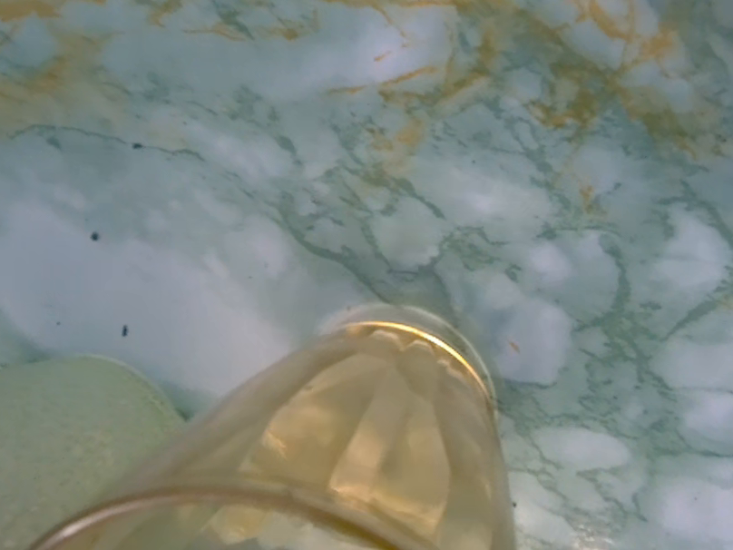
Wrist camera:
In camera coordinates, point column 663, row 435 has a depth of 14.2 centimetres.
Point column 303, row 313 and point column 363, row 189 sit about 3.4 centimetres from each other.
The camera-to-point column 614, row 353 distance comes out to 14.1 centimetres.
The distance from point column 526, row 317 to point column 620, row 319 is 2.3 centimetres.
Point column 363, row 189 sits 14.9 centimetres from the camera.
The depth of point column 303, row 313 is 16.1 centimetres.
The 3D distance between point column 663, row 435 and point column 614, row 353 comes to 2.4 centimetres.
